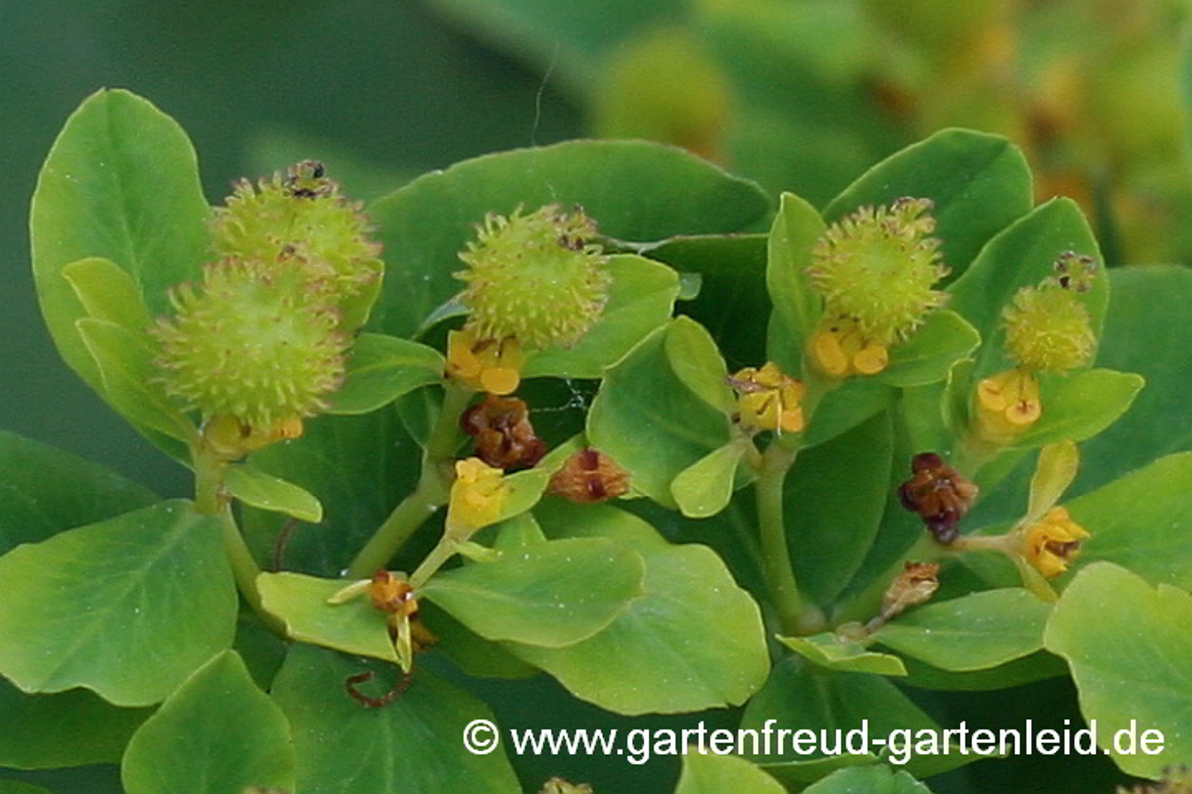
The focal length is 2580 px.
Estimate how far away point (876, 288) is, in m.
0.08
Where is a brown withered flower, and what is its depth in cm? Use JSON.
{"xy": [937, 495], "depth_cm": 8.4}
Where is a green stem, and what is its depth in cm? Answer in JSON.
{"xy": [422, 492], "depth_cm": 8.3}
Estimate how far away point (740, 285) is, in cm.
8.7
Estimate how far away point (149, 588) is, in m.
0.08
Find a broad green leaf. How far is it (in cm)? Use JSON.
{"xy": [532, 187], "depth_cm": 8.8}
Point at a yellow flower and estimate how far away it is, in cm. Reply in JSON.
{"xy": [769, 399], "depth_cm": 8.2}
